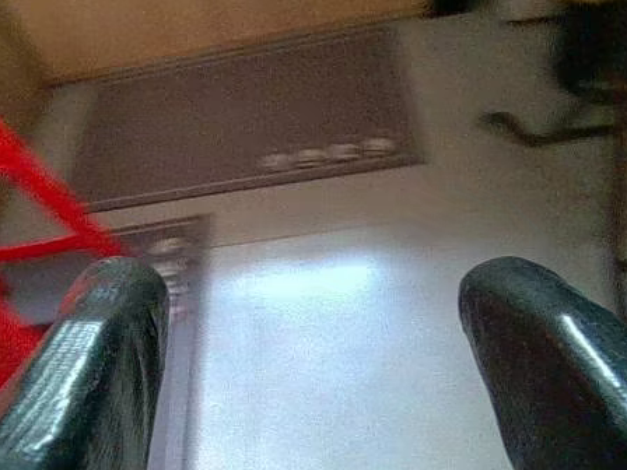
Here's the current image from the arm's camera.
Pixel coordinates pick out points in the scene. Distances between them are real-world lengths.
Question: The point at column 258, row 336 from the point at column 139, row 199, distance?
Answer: 14.7 inches.

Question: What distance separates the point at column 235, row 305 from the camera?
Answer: 36.1 inches.

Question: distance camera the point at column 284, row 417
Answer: 32.0 inches.

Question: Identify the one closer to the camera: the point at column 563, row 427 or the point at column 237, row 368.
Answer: The point at column 563, row 427.

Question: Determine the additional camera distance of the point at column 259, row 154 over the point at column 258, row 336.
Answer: 9.0 inches.

